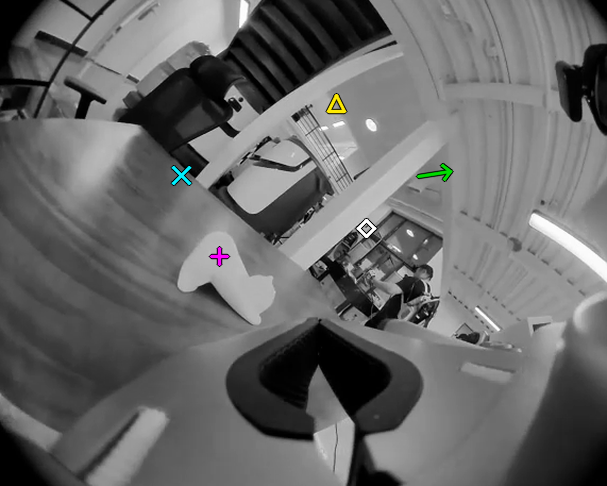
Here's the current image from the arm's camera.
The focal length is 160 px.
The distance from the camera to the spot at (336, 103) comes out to seventeen feet.
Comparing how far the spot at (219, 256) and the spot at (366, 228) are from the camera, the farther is the spot at (366, 228).
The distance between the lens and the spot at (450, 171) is five feet.
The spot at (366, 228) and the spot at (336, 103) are eighteen feet apart.
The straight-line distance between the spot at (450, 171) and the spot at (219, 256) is eight feet.
